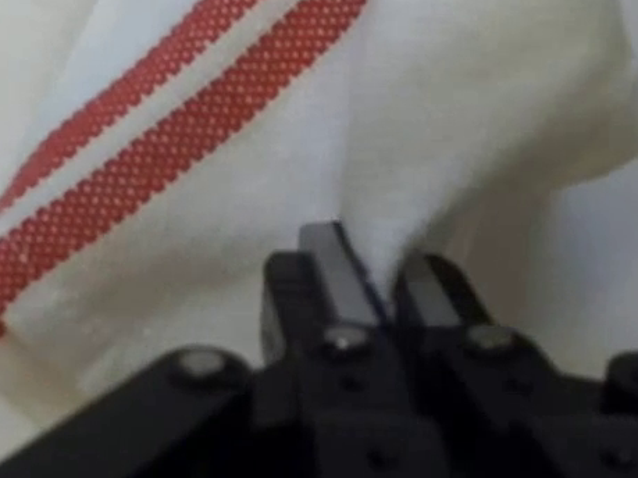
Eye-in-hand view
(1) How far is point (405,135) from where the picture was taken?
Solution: The depth is 16.0 centimetres.
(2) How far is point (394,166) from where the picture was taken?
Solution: The depth is 16.1 centimetres.
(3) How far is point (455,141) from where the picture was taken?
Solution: The depth is 16.0 centimetres.
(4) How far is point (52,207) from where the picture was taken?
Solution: The depth is 17.7 centimetres.
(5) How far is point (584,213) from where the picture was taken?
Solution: The depth is 23.9 centimetres.
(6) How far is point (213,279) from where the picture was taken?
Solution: The depth is 18.2 centimetres.
